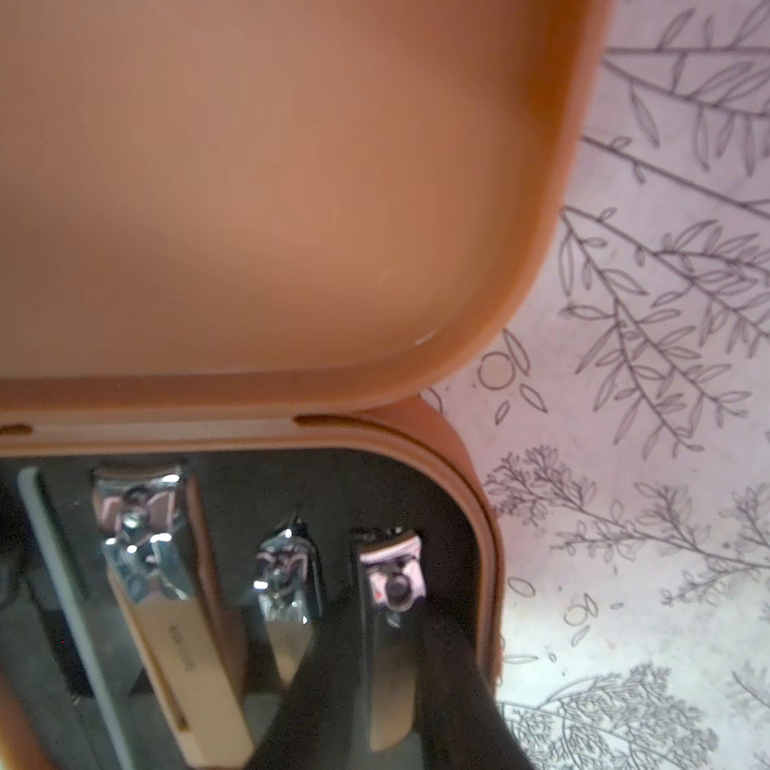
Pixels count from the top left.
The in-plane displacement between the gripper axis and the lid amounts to 3.0 cm to the left and 8.0 cm up.
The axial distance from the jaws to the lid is 1.1 cm.
